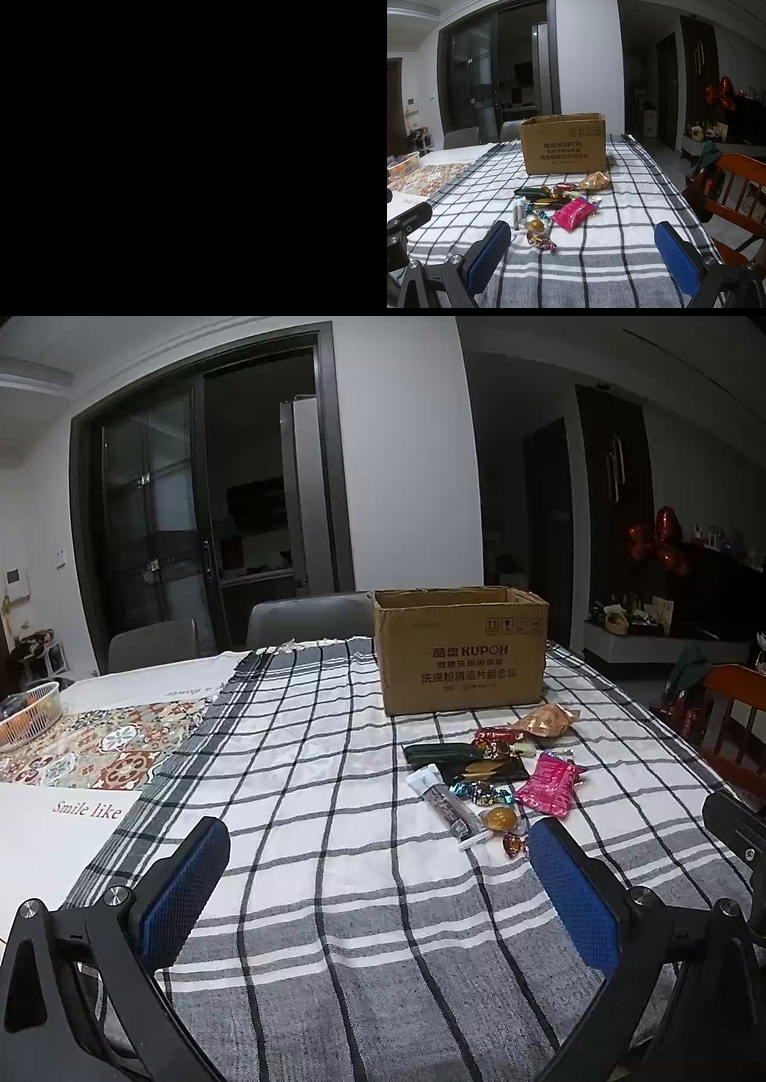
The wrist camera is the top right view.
Of pixel column 622, row 285 and pixel column 540, row 249, the one in front from the camera's view is pixel column 622, row 285.
In this image, the cardboard box at pixel column 564, row 147 is behind the checked cloth at pixel column 608, row 273 by roughly 11 inches.
The distance from the camera to the foil-wrapped candy at pixel column 541, row 241 is 9 inches.
The foil-wrapped candy at pixel column 541, row 241 lies at a distance from the checked cloth at pixel column 608, row 273 of about 4 inches.
